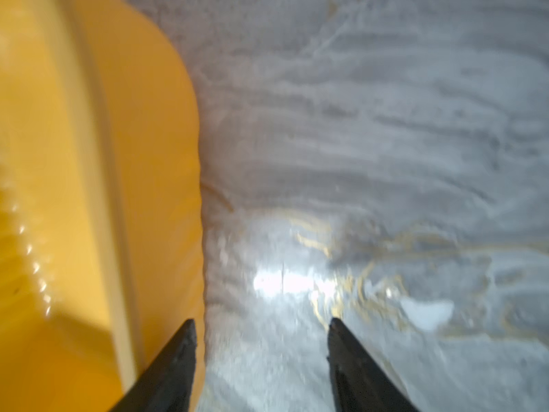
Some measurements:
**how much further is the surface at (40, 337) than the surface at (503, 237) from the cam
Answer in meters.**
0.067

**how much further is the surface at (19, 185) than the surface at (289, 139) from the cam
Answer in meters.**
0.041

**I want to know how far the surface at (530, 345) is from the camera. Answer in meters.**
0.112

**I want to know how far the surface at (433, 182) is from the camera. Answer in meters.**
0.096

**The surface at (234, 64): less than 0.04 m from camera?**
No

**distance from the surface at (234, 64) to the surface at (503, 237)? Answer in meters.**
0.130

